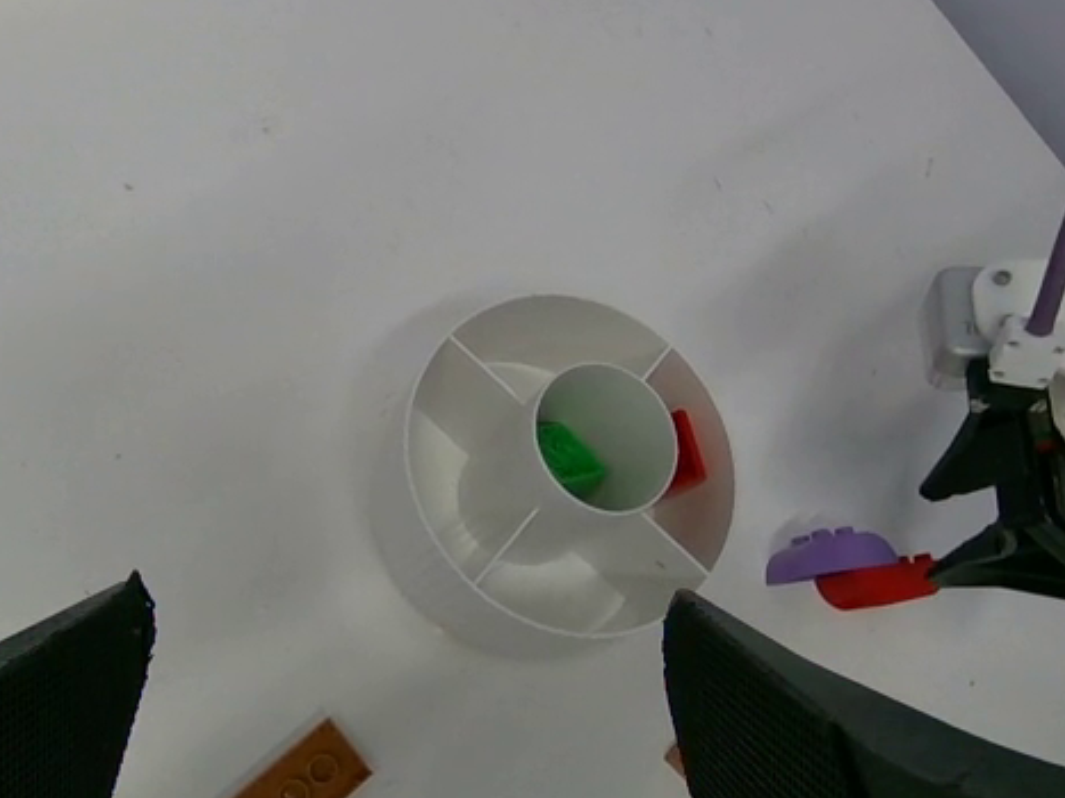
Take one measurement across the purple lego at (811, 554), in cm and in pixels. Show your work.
Actual size: about 6.0 cm
Endpoints: (770, 563), (884, 541)
Apparent size = sqrt((884 - 770)^2 + (563 - 541)^2) = 116 px
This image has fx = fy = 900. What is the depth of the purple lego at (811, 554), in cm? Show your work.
Depth = focal length * actual size / apparent size = 900 * 6.0 / 116 = 46.6 cm
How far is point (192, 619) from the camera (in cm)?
39.8
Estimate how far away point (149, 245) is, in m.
0.440
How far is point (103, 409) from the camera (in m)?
0.412
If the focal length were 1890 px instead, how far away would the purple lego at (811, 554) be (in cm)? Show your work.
Depth = focal length * actual size / apparent size = 1890 * 6.0 / 116 = 97.8 cm
